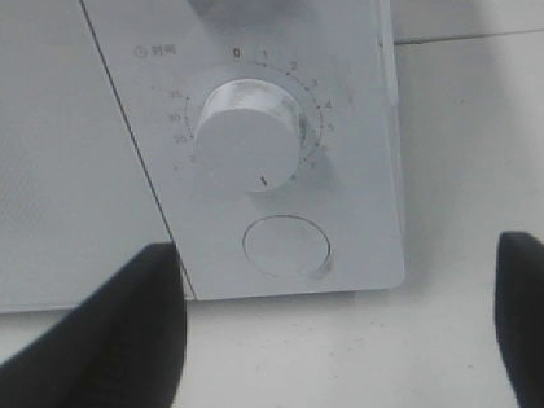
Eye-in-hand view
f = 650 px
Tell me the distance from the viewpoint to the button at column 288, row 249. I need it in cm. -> Maybe 25.7 cm.
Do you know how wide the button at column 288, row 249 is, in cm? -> About 3.4 cm across.
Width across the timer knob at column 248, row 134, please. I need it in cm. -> About 3.4 cm, judging by the image.
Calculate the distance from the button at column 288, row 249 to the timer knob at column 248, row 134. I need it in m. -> Roughly 0.067 m in a straight line.
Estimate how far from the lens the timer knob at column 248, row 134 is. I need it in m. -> 0.210 m.
